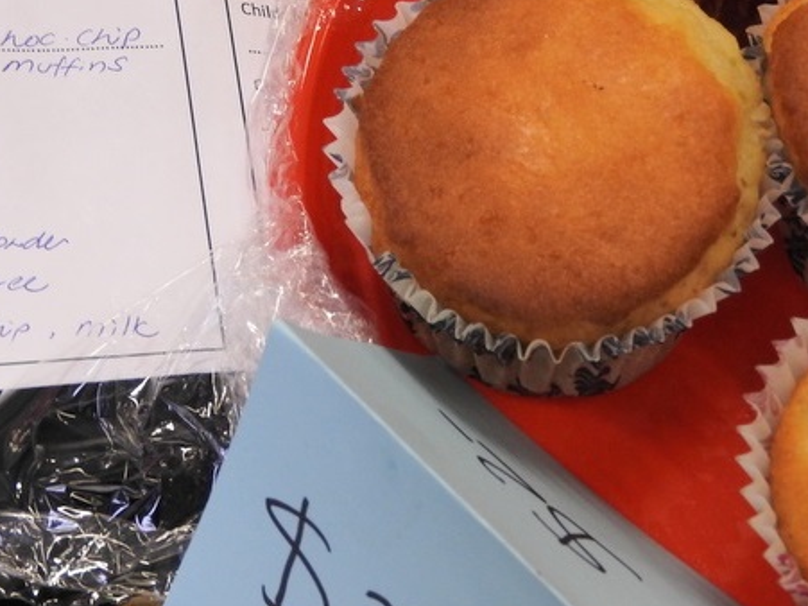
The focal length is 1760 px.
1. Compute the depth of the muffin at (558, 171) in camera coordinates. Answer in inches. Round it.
~11 inches
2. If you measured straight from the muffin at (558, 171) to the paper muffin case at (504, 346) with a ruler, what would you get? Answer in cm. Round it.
~3 centimetres
